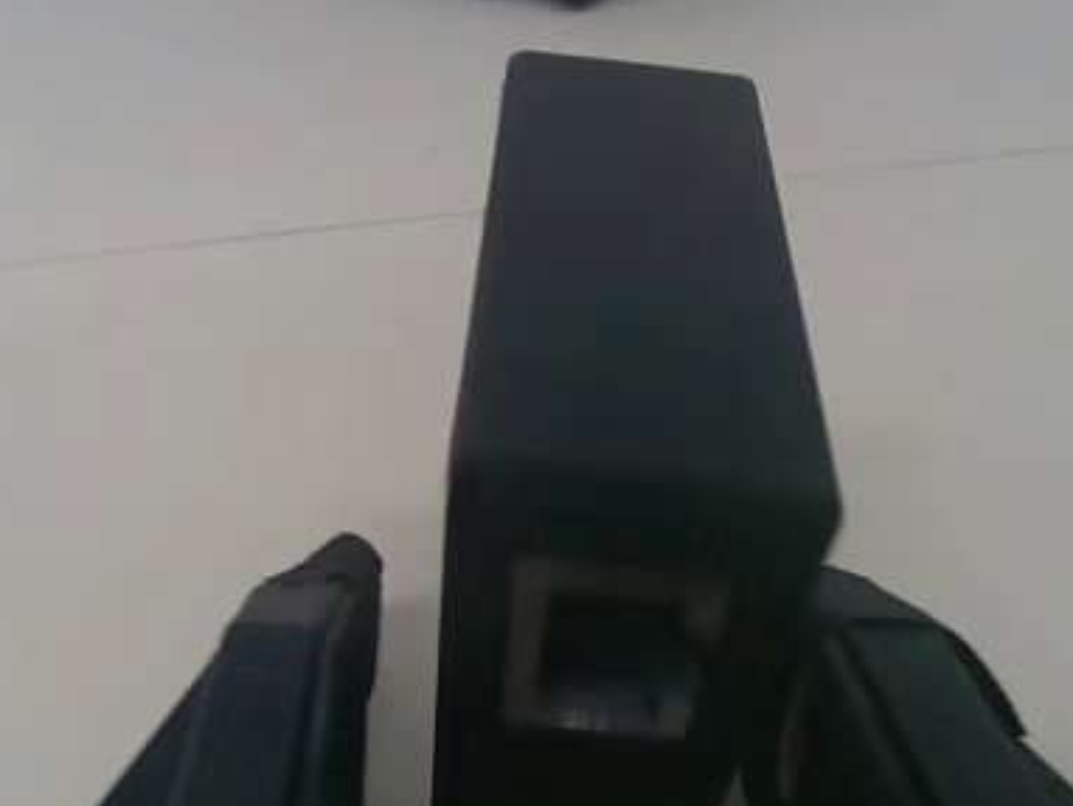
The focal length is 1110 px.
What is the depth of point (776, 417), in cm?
7.0
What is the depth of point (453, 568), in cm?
7.1
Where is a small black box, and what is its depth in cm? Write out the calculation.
Position in the image: (644, 509)
Endpoints: (449, 496), (832, 534)
Size in pixels = √((832 - 449)² + (534 - 496)²) = 385 px
Physical size ≈ 2.3 cm
Distance = focal length · physical size / size in pixels = 1110 · 2.3 / 385 = 6.6 cm
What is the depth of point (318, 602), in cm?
8.6
